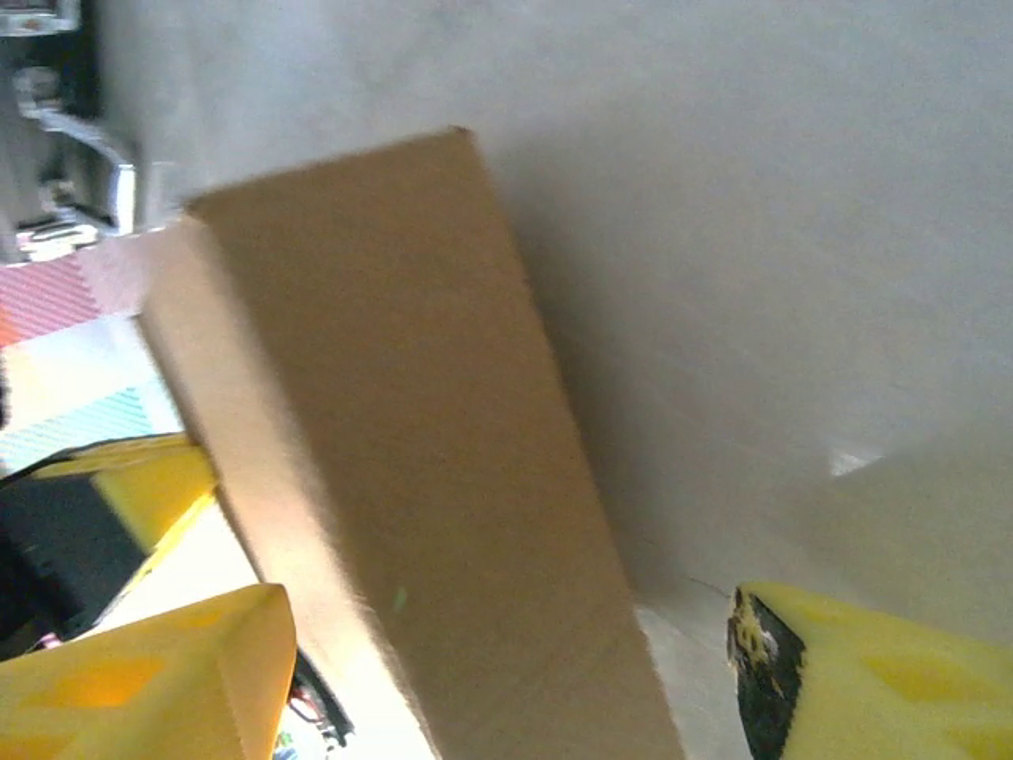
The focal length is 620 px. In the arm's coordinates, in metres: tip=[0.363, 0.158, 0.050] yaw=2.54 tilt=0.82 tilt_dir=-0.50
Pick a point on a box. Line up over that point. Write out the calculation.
Box: at (342, 325)
Spot straight below the gripper: (515, 612)
Offset right in the picture ≈ -0.021 m
Offset up in the picture ≈ 0.044 m
Picture right, in the arm's axes = (cos(yaw), sin(yaw)) = (cos(2.54), sin(2.54)) = (-0.824, 0.566)
Picture up, in the arm's axes = (-sin(yaw), cos(yaw)) = (-0.566, -0.824)
Move = offset right × picture right + offset up × picture up = -0.021 × (-0.824, 0.566) + 0.044 × (-0.566, -0.824) = (-0.008, -0.048) m
New position = tip + move = (0.363, 0.158) + (-0.008, -0.048) = (0.355, 0.110) m
Distance to move = √((-0.008)² + (-0.048)²) = 0.049 m
Lined up before the move (within 0.02 m)? 0.049 ≥ 0.02, so no
